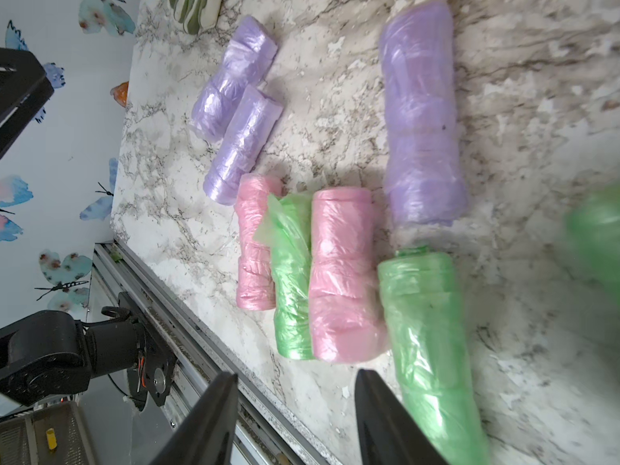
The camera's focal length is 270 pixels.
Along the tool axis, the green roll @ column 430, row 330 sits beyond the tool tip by 0.035 metres.
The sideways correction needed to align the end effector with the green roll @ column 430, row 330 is 0.068 metres to the right.
